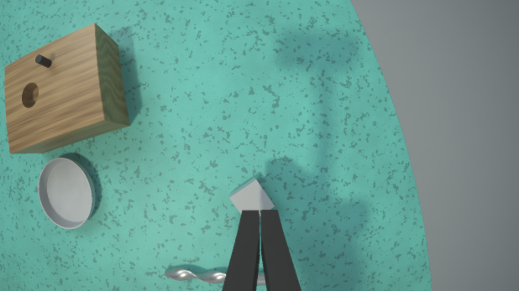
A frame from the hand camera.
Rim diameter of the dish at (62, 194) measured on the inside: 6.0 cm
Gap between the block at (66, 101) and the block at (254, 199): 10.0 cm
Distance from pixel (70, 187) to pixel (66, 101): 8.6 cm
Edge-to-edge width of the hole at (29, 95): 2.0 cm
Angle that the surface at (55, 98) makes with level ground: 0°
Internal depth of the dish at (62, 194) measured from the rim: 1.0 cm
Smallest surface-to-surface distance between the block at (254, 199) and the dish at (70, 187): 11.6 cm
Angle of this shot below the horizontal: 84°
